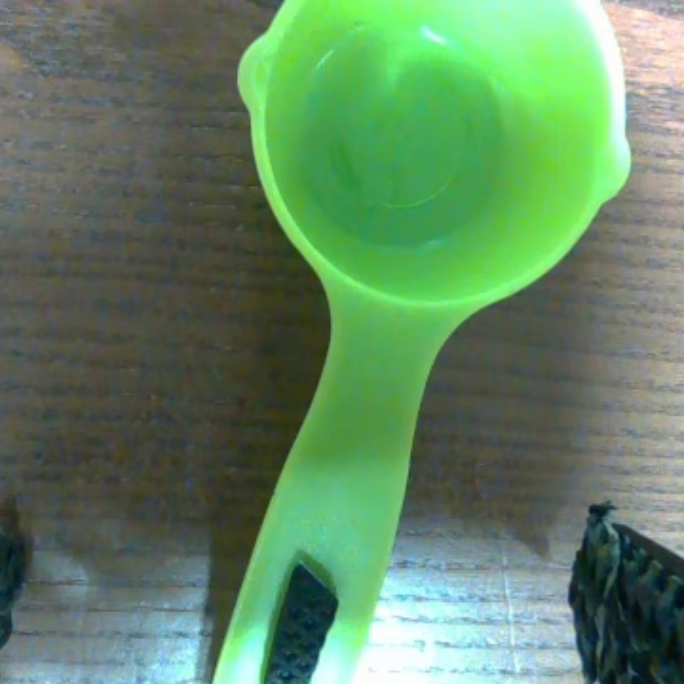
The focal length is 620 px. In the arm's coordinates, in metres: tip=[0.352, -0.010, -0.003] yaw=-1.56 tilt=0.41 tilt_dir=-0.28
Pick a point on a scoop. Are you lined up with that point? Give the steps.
Scoop: pixel (420, 132)
Going straight down, the gripper lands at: (295, 561)
Offset right in the picture ≈ 0.019 m
Offset up in the picture ≈ 0.066 m
Picture right, in the arm's axes = (cos(yaw), sin(yaw)) = (cos(-1.56), sin(-1.56)) = (0.011, -1.000)
Picture up, in the arm's axes = (-sin(yaw), cos(yaw)) = (1.000, 0.011)
Move = offset right * picture right + offset up * picture up = 0.019 * (0.011, -1.000) + 0.066 * (1.000, 0.011) = (0.066, -0.018) m
Target = tip + move = (0.352, -0.010) + (0.066, -0.018) = (0.418, -0.028) m
Length of the move = sqrt(0.066^2 + (-0.018)^2) = 0.068 m
Lined up (within 0.02 m)? 0.068 >= 0.02, so no
